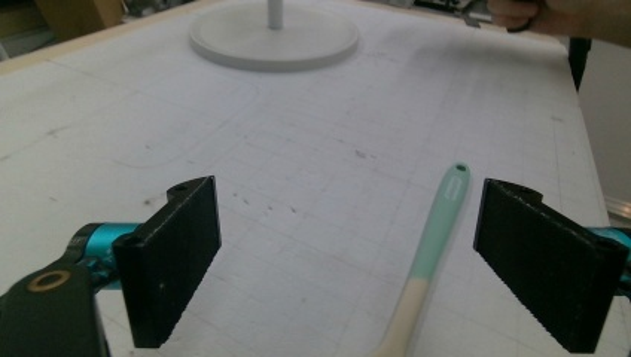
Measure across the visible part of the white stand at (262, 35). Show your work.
Physical span ~ 19.6 cm
Endpoints: (191, 35), (357, 35)
Span in the image = 357 - 191 = 166 px
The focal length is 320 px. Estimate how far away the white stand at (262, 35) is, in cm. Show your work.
Depth = focal length * physical span / span in the image = 320 * 19.6 / 166 = 37.8 cm
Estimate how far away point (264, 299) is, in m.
0.155
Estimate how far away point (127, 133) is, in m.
0.247
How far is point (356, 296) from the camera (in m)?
0.158
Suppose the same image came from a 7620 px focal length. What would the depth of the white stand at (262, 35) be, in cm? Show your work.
Depth = focal length * physical span / span in the image = 7620 * 19.6 / 166 = 899.7 cm
